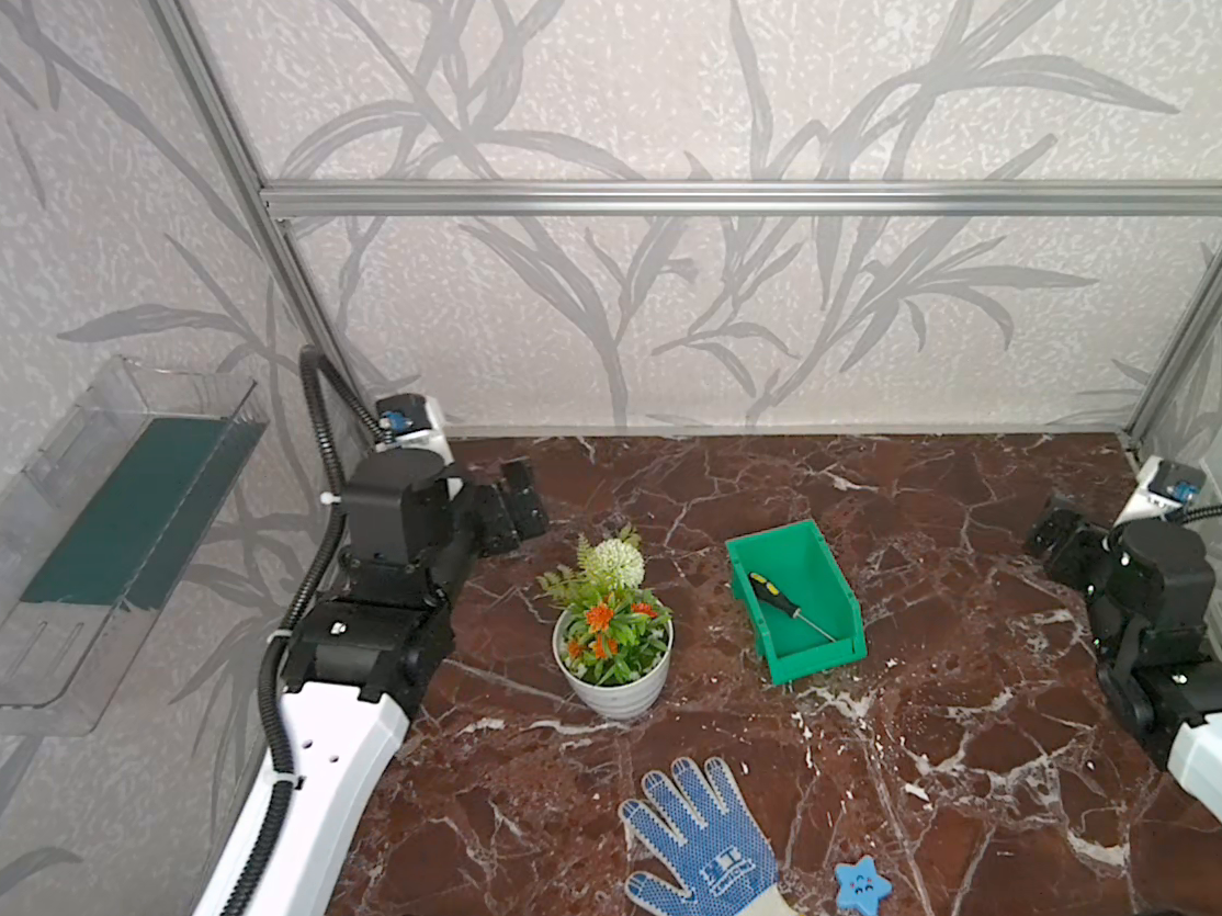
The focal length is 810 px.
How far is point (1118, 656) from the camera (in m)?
0.621
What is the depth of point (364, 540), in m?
0.523
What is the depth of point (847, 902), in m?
0.807
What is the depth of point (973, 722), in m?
0.944
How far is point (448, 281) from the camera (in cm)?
107.6
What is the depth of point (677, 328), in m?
1.141
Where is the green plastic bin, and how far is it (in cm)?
(793, 592), 105.3 cm
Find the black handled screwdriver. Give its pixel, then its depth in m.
(769, 590), 1.029 m
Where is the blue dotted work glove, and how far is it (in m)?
(730, 892), 0.819 m
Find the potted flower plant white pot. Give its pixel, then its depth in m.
(611, 639), 0.824 m
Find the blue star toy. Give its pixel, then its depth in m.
(862, 885), 0.811 m
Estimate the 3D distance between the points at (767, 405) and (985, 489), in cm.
34.8
